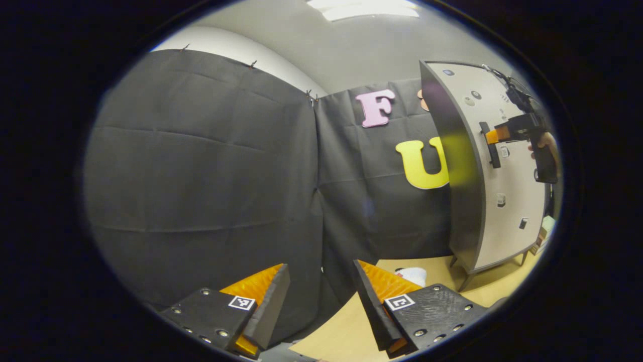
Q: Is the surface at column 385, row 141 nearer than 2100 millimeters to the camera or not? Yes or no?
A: yes
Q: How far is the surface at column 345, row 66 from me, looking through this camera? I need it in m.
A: 1.869 meters
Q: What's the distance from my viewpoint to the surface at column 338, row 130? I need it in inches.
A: 42.2 inches
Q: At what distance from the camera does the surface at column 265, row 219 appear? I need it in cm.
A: 69.3 centimeters
